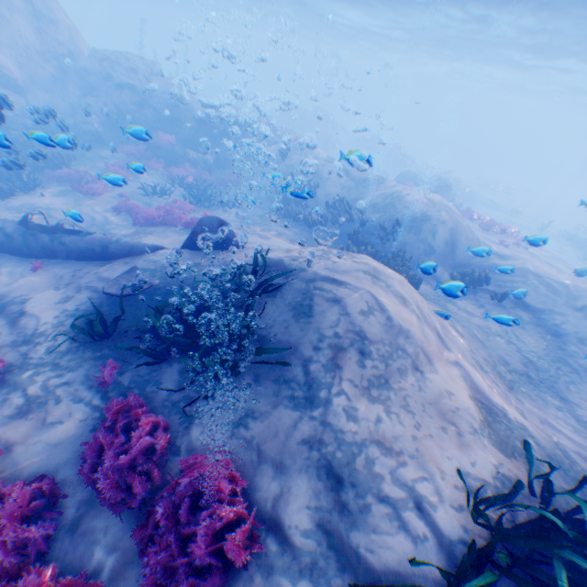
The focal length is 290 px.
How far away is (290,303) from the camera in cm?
538

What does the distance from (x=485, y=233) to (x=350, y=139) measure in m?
27.4

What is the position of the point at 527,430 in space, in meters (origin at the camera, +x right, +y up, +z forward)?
(4.11, -2.40, 5.14)

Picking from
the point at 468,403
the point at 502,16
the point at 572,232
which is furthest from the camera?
the point at 572,232

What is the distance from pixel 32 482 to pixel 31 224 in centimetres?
895

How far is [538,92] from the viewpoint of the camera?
4488cm

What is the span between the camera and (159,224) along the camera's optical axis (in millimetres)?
11938

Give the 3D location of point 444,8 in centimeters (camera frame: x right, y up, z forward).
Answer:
(1095, 2066, 2130)

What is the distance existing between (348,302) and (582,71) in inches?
1648

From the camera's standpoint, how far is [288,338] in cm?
485

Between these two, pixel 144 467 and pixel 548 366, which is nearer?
pixel 144 467

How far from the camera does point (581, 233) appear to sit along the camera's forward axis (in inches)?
1144

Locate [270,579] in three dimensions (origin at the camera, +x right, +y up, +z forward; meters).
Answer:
(-0.24, -2.92, 3.00)

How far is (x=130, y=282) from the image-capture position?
264 inches

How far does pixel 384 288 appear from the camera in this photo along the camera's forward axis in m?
5.76

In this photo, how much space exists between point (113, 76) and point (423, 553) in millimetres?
26668

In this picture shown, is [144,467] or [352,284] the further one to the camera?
[352,284]

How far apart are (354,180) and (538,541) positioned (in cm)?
1578

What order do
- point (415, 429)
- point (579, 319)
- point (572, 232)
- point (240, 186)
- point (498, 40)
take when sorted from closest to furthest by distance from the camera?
point (415, 429), point (579, 319), point (240, 186), point (498, 40), point (572, 232)

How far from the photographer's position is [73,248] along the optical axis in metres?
8.87

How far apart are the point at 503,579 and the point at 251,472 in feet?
9.34

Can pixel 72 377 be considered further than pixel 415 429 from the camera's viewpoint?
Yes

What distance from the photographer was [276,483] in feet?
11.9
